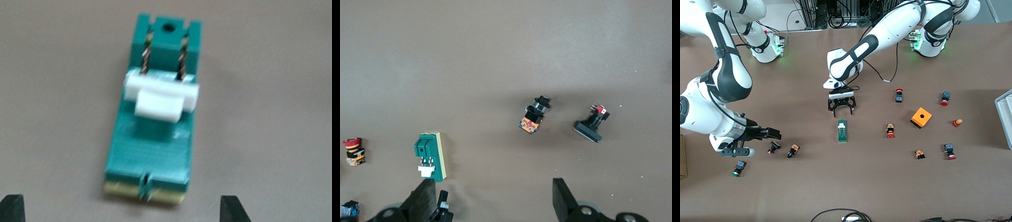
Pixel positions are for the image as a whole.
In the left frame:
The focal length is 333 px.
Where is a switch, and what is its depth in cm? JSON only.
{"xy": [156, 116], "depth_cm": 16.7}
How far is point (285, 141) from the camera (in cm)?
21.3
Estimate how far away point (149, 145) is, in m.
0.175
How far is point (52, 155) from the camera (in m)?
0.199
